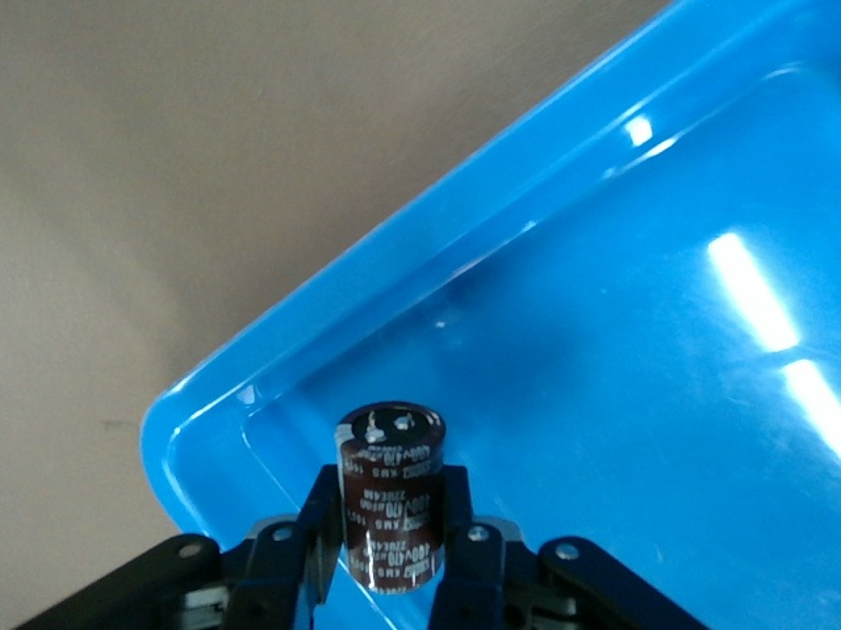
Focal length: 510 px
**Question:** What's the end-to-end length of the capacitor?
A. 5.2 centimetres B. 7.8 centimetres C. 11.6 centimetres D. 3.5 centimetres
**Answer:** A. 5.2 centimetres

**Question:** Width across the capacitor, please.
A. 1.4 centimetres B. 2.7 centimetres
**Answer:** B. 2.7 centimetres

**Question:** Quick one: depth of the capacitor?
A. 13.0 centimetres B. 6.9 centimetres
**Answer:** A. 13.0 centimetres

